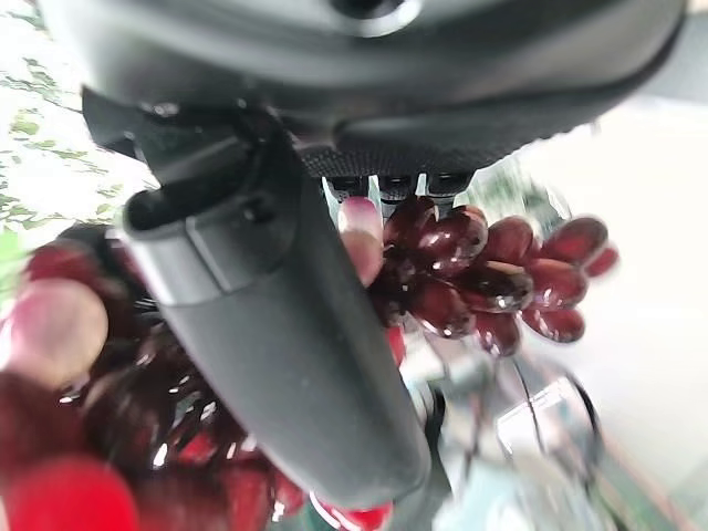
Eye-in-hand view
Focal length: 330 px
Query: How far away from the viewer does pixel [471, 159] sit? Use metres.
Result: Close to 0.078 metres.
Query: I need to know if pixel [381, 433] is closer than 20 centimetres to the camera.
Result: Yes.
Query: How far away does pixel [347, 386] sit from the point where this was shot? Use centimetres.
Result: Looks like 7.6 centimetres.
